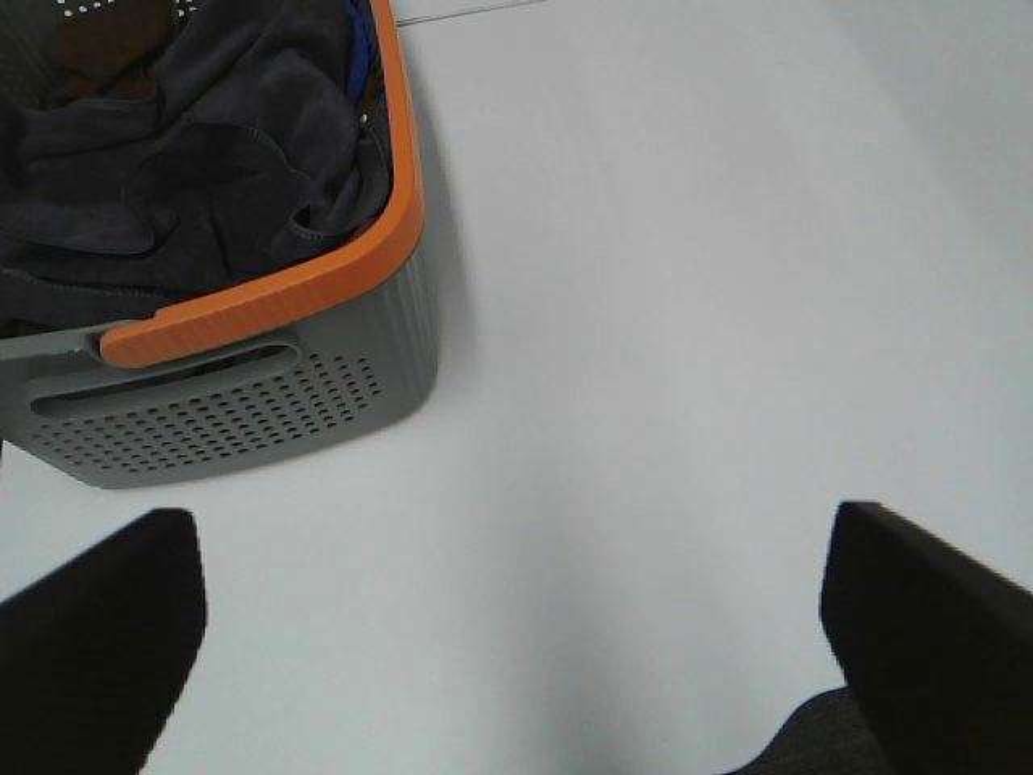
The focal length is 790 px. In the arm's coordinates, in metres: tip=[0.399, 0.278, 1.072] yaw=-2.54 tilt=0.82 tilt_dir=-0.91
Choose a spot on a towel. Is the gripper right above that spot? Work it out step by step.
Towel: pixel (194, 146)
Going straight down, the gripper lands at: (538, 692)
Gap right in the picture ≈ -0.203 m
Gap up in the picture ≈ 0.297 m
Picture right, in the arm's axes = (cos(yaw), sin(yaw)) = (cos(-2.54), sin(-2.54)) = (-0.824, -0.566)
Picture up, in the arm's axes = (-sin(yaw), cos(yaw)) = (0.566, -0.824)
Move = gap right × picture right + gap up × picture up = -0.203 × (-0.824, -0.566) + 0.297 × (0.566, -0.824) = (0.335, -0.130) m
New position = tip + move = (0.399, 0.278) + (0.335, -0.130) = (0.734, 0.148) m
Length of the move = √(0.335² + (-0.130)²) = 0.359 m
Lined up (within 0.02 m)? 0.359 ≥ 0.02, so no
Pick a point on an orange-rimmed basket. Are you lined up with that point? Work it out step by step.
Orange-rimmed basket: pixel (241, 412)
Going straight down, the gripper lands at: (538, 692)
Gap right in the picture ≈ -0.152 m
Gap up in the picture ≈ 0.129 m
Picture right, in the arm's axes = (cos(yaw), sin(yaw)) = (cos(-2.54), sin(-2.54)) = (-0.824, -0.566)
Picture up, in the arm's axes = (-sin(yaw), cos(yaw)) = (0.566, -0.824)
Move = gap right × picture right + gap up × picture up = -0.152 × (-0.824, -0.566) + 0.129 × (0.566, -0.824) = (0.198, -0.020) m
New position = tip + move = (0.399, 0.278) + (0.198, -0.020) = (0.597, 0.258) m
Length of the move = √(0.198² + (-0.020)²) = 0.199 m
Lined up (within 0.02 m)? 0.199 ≥ 0.02, so no
